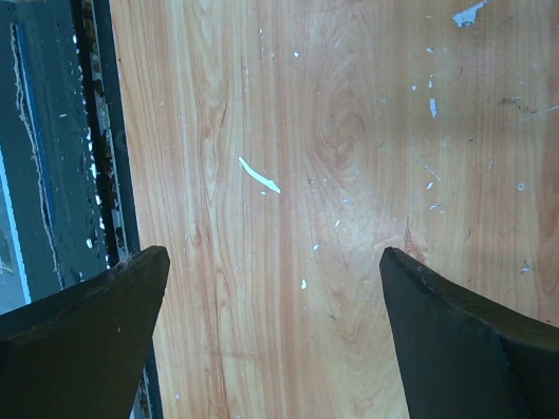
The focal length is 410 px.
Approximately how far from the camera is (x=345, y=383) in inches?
10.01

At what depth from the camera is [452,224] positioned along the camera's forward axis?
0.20 m

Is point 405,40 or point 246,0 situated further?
point 246,0

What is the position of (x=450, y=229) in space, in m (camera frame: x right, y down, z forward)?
(0.086, 0.010, 0.203)

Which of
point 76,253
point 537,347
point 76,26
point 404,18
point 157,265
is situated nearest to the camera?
point 537,347

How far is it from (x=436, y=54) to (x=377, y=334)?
0.502 ft

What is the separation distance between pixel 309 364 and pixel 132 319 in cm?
17.2

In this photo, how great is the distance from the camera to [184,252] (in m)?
0.29

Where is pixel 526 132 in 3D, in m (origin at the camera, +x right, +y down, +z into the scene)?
(0.110, -0.034, 0.178)

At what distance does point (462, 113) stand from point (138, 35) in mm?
209

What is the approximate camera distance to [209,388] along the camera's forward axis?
31.4 cm

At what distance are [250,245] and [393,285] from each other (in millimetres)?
142

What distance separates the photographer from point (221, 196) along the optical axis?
0.27m

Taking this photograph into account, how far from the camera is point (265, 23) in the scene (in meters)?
0.23

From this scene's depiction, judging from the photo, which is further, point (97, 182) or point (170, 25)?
point (97, 182)

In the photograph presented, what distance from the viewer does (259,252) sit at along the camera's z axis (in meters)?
0.26

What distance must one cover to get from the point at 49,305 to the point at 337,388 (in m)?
0.21

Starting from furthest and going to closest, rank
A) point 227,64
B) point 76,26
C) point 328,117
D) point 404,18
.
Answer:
point 76,26 → point 227,64 → point 328,117 → point 404,18

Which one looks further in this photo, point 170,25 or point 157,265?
point 170,25

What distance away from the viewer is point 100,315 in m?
0.10

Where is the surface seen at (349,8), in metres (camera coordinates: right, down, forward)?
(0.035, -0.101, 0.203)

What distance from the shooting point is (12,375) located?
0.07 meters

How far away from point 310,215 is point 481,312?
157 millimetres
